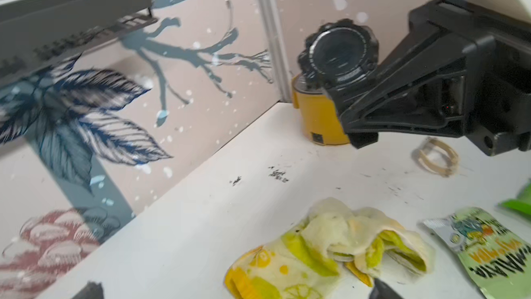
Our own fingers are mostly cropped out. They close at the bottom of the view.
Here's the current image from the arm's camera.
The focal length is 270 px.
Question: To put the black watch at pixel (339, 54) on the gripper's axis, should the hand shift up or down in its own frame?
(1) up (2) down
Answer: 1

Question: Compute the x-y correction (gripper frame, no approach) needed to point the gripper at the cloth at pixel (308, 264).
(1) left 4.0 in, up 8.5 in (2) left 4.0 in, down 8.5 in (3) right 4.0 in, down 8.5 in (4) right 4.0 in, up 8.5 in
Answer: 3

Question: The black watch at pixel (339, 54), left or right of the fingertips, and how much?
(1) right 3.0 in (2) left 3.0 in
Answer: 1

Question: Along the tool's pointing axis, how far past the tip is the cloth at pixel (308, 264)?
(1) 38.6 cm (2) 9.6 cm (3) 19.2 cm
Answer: 3

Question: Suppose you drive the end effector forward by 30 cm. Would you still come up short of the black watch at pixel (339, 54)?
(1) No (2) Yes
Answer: 1

